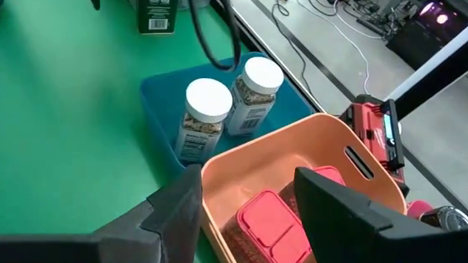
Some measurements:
> Which side of the photo is the green cloth at (57, 166) not on, left or right?
a. right b. left
a. right
> Bucketing x into two bins where bin 0 is the right half, which does the part of the orange bin at (315, 142) fall in, column 1 or column 0?
a. column 1 b. column 0
b. column 0
